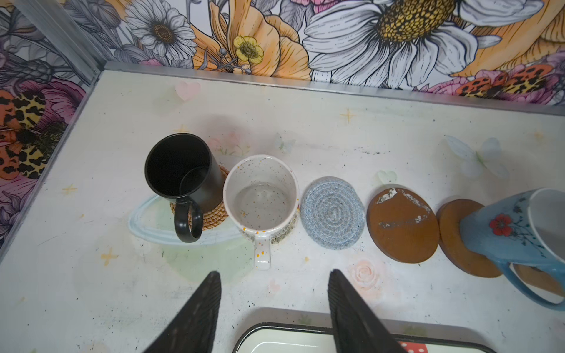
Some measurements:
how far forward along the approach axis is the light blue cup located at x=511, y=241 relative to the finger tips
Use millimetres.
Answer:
Around 109mm forward.
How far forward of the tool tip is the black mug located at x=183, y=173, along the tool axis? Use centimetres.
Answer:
Approx. 21.8cm.
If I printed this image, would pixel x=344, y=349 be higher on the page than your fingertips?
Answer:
Nope.
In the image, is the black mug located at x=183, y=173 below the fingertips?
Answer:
Nope.
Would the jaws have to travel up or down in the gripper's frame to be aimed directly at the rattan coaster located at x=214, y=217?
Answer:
The gripper should go down.
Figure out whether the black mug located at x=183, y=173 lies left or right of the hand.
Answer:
From what I can see, left.
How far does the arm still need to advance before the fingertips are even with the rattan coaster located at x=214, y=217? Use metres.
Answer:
Approx. 0.191m.
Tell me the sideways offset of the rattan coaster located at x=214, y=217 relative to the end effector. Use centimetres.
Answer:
Roughly 9.3cm to the left.
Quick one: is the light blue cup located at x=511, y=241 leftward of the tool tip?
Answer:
nope
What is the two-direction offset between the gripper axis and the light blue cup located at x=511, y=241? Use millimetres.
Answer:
Move 281mm to the right and 89mm down.
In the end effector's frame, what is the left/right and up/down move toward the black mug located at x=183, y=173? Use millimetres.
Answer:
It's 141mm to the left and 57mm down.
